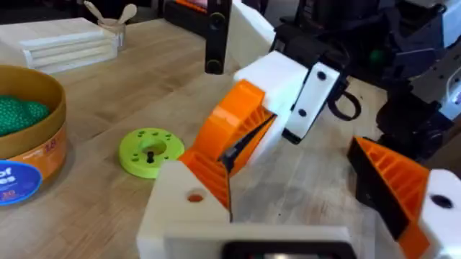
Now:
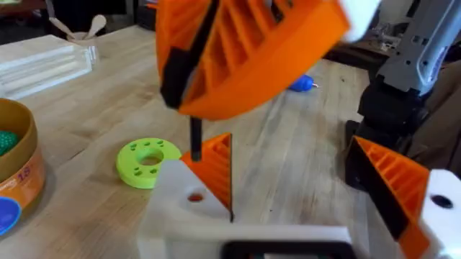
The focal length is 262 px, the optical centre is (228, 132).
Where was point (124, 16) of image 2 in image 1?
[149, 10]
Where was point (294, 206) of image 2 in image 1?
[302, 214]
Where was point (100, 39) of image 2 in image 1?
[128, 27]
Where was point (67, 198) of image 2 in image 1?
[84, 176]
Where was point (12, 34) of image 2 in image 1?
[39, 14]
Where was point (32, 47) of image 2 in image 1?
[65, 27]
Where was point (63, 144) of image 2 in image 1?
[84, 124]
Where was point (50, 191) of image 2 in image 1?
[68, 166]
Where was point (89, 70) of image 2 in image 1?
[115, 56]
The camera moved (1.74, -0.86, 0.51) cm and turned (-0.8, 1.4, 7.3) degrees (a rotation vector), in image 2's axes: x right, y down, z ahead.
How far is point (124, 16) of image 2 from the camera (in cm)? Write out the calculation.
In image 1: (149, 10)
Lens distortion: small
Corrected for the turn = (149, 10) rotated by (0.8, -1.4, -7.3) degrees = (126, 16)
Disparity in x = 126 - 124 = 2 px, too small to triangulate
Estimated depth ≈ 244.9 cm
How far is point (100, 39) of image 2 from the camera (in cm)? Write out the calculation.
In image 1: (128, 27)
Lens distortion: small
Corrected for the turn = (128, 27) rotated by (0.8, -1.4, -7.3) degrees = (107, 36)
Disparity in x = 107 - 100 = 7 px, too small to triangulate
Estimated depth ≈ 76.9 cm
